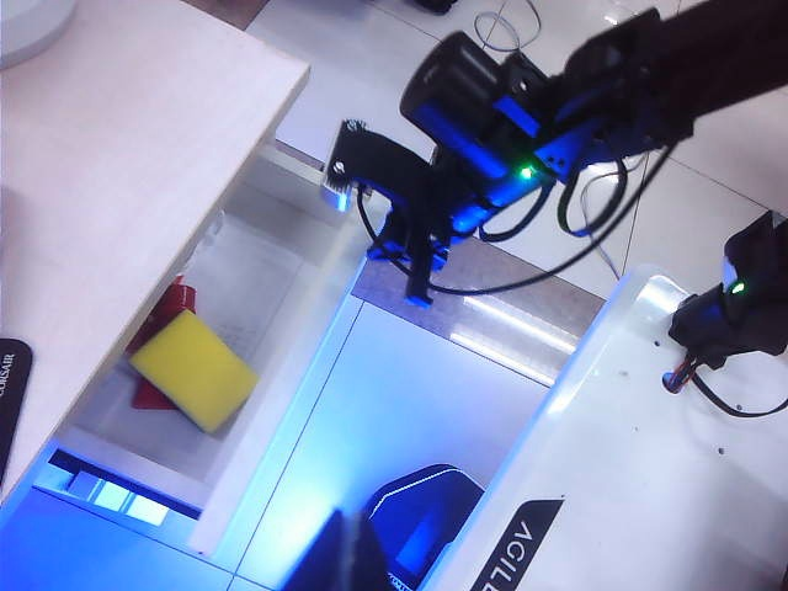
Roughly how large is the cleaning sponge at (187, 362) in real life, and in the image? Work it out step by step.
Physical size ≈ 9.9 cm
Edges: (157, 333), (235, 409)
Size in pixels = √((235 - 157)² + (409 - 333)²) = 109 px
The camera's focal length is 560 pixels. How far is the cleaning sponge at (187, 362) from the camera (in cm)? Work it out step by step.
Depth = focal length · physical size / size in pixels = 560 · 9.9 / 109 = 50.9 cm
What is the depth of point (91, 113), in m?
0.468
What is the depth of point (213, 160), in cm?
48.1
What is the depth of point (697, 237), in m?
1.647
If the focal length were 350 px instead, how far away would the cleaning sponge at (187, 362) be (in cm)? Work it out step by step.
Depth = focal length · physical size / size in pixels = 350 · 9.9 / 109 = 31.8 cm
